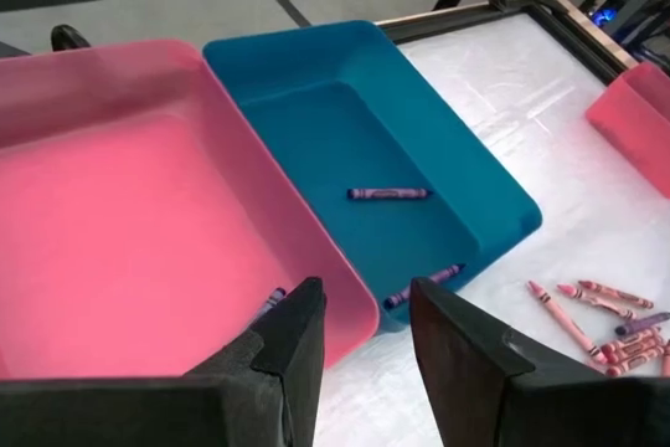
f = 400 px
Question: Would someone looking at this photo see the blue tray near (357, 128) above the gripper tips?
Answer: Yes.

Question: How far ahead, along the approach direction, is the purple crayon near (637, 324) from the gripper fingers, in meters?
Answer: Still 0.257 m.

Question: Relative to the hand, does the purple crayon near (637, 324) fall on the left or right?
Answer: It's right for the purple crayon near (637, 324).

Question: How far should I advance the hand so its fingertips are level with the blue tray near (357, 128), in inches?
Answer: 12.8 in more.

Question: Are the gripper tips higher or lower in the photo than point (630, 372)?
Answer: The gripper tips are higher in the photo.

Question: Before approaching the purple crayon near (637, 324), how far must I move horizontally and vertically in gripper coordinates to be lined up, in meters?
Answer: It's 0.307 m to the right and 0.178 m down in the gripper's frame.

